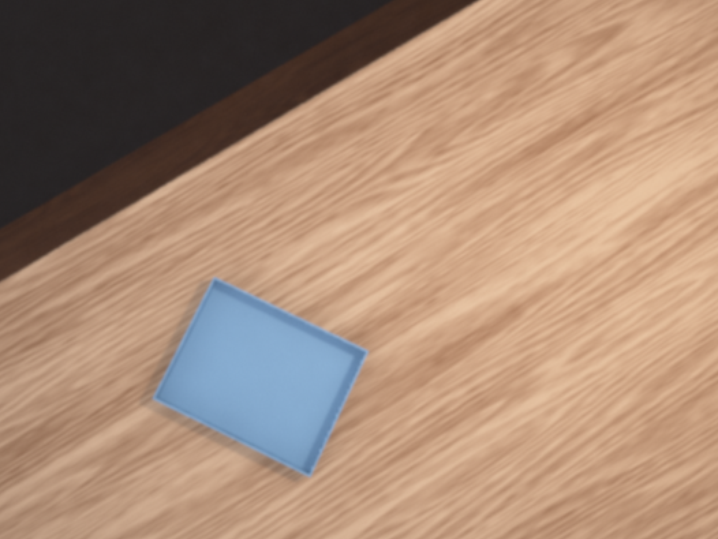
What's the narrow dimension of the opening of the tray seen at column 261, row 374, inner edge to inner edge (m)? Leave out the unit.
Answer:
0.105
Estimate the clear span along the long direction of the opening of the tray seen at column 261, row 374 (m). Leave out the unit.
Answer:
0.135
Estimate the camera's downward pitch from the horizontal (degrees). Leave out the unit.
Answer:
81
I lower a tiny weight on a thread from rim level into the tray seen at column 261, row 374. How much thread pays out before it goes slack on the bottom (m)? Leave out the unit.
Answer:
0.013
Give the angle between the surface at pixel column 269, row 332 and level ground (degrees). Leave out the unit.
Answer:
0
